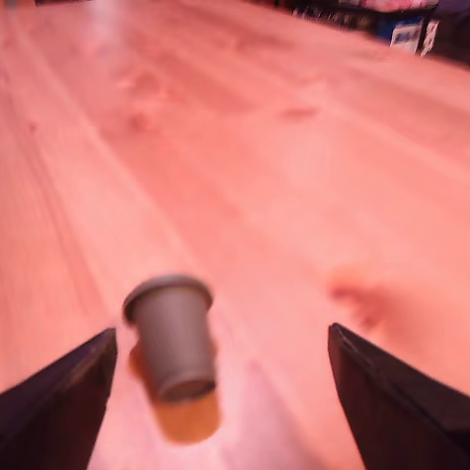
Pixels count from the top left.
The span of the coffee capsule from edge to edge is 27 mm.
At its longest, the coffee capsule measures roughly 44 mm.
The depth of the coffee capsule is 156 mm.
